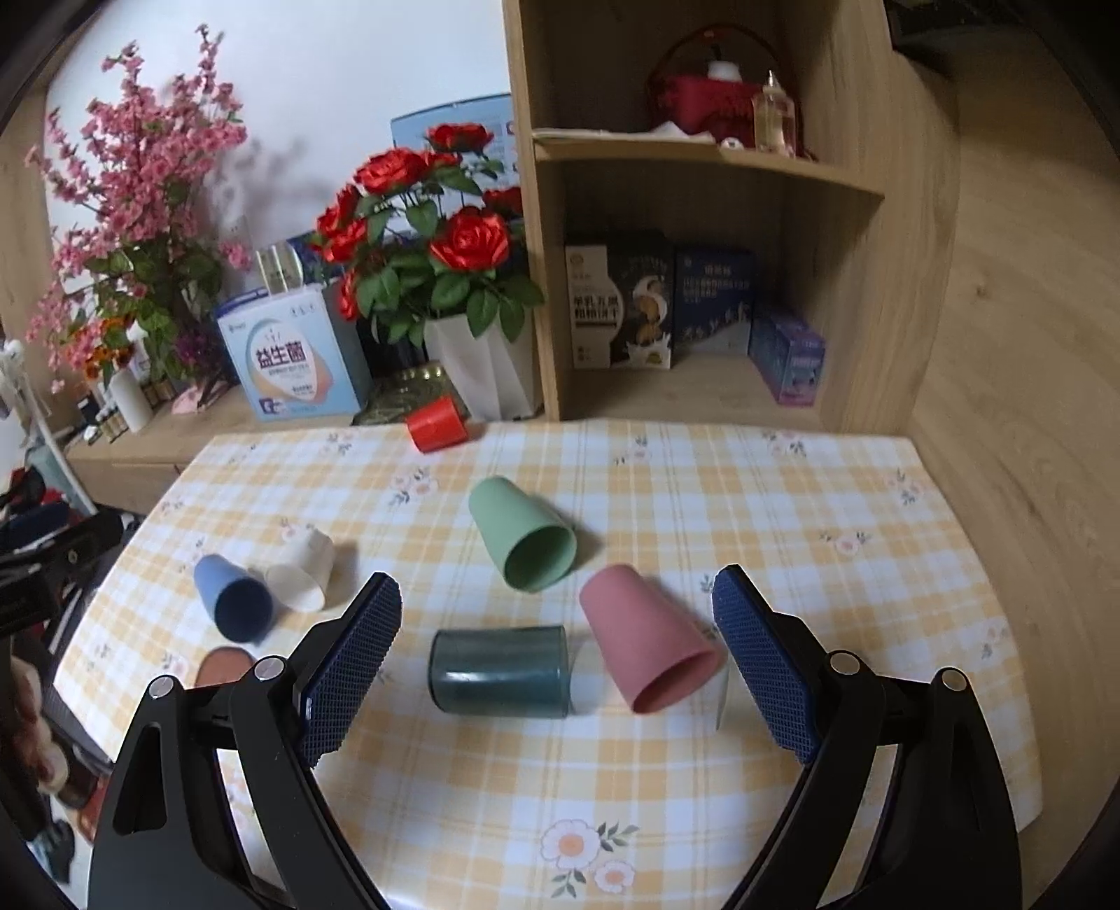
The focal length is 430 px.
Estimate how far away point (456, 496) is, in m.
0.474
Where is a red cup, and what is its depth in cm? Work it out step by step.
Pixel: (437, 428)
Endpoints: (426, 405), (445, 447)
Apparent size = √((445 - 426)² + (447 - 405)²) = 46 px
Actual size ≈ 5.8 cm
Distance = focal length × actual size / apparent size = 430 × 5.8 / 46 = 54.2 cm
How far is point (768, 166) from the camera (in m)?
0.325
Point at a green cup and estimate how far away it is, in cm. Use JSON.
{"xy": [507, 526], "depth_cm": 34.8}
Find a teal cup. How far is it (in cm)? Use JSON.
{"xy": [480, 671], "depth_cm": 25.0}
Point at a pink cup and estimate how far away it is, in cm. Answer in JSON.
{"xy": [659, 659], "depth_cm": 24.0}
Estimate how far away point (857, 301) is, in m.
0.432
